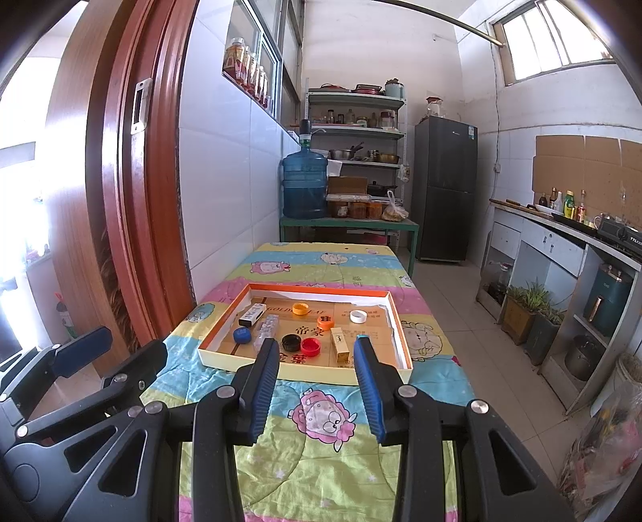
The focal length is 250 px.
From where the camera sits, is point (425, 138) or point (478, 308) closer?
point (478, 308)

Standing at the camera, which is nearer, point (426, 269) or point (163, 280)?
point (163, 280)

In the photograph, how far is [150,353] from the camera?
110mm

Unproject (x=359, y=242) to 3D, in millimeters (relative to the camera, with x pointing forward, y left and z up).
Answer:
(2107, -355, 336)

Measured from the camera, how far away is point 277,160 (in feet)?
3.955

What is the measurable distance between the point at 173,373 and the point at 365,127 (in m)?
2.546

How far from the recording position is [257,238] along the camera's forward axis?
95.6 centimetres

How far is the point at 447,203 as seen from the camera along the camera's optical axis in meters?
2.100

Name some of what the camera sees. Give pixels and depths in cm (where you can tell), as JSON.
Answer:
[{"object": "shallow cardboard tray", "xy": [305, 372], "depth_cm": 30.3}, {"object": "counter", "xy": [561, 229]}, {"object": "tan box", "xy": [340, 344], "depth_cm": 35.9}]

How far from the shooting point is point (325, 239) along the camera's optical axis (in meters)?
2.179

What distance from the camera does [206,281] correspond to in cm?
55.3

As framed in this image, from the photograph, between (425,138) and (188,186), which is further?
(425,138)

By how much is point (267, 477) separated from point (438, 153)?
251.0cm

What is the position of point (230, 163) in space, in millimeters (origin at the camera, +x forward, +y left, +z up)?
(627, 258, 342)

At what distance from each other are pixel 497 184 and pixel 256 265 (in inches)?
94.52

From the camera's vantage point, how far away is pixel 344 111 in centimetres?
223.3

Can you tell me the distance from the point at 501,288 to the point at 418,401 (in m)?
1.777

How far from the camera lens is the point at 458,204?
208.8 cm
